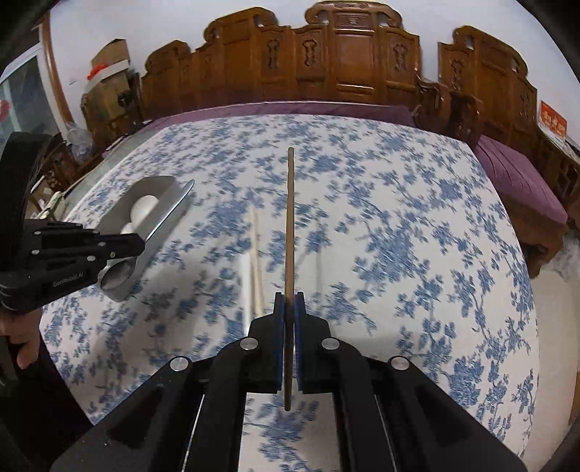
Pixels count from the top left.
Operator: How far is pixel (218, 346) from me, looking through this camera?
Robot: 0.197 m
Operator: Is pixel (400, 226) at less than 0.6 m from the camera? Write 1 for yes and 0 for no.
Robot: 1
